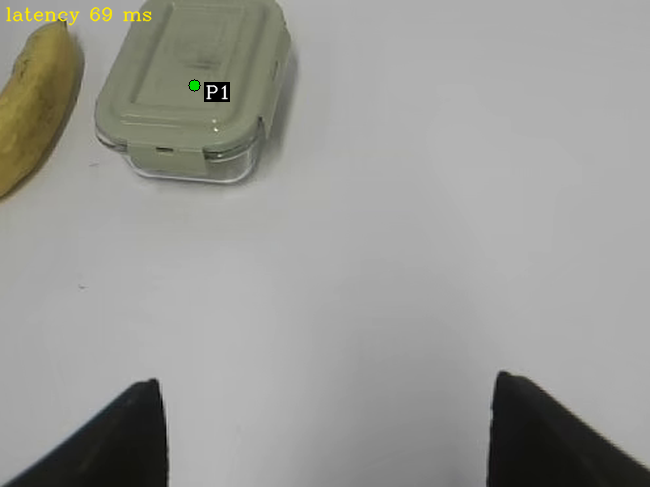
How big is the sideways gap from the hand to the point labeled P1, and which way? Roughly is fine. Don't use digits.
Seven centimetres left.
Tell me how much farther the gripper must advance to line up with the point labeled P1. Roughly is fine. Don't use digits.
Thirty-one centimetres.
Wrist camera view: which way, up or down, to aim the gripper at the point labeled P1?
Up.
